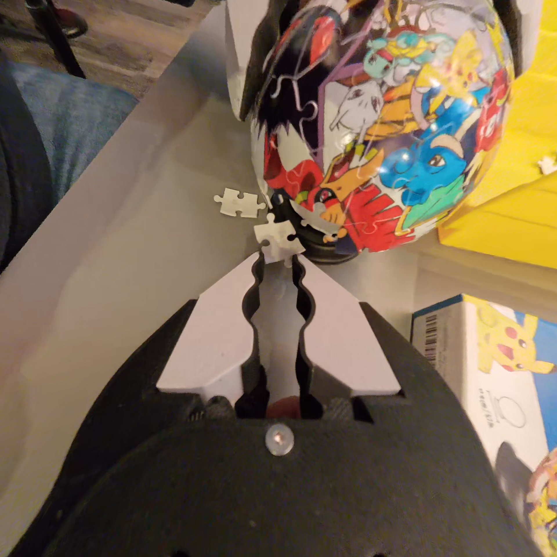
Between the ball located at (383, 126) and the grey table located at (135, 241), what's closest to the camera?

Closer: the ball

Between pixel (99, 289) and pixel (49, 461), what's closest to the camera?

Closer: pixel (49, 461)

Between pixel (29, 459) and pixel (363, 381), what's closest to the camera?

Closer: pixel (363, 381)

Between pixel (339, 330) and pixel (465, 222), what's closest to the camera?

Closer: pixel (339, 330)

What depth would a depth sensor at the camera report for pixel (217, 321)? Answer in cm.

Roughly 8.4 cm.

Tell me how far it is between pixel (217, 321) and the grey table located at (135, 241). Answer in cm.

Looks like 13.3 cm.

